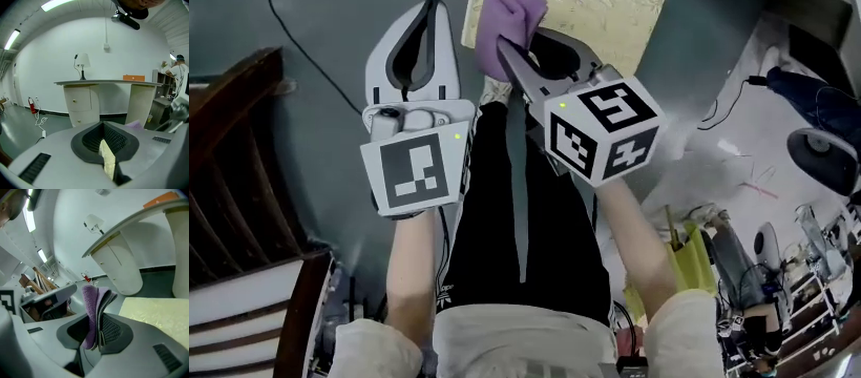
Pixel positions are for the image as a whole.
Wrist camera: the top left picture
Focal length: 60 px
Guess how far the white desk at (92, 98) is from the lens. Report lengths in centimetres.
Around 52 centimetres
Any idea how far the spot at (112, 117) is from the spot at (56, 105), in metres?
Around 1.23 metres
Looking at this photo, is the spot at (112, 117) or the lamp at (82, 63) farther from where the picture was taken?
The spot at (112, 117)
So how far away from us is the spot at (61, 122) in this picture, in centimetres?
Around 101 centimetres
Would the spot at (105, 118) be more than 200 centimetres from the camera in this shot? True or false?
False
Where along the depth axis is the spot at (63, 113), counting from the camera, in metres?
Around 1.16 metres
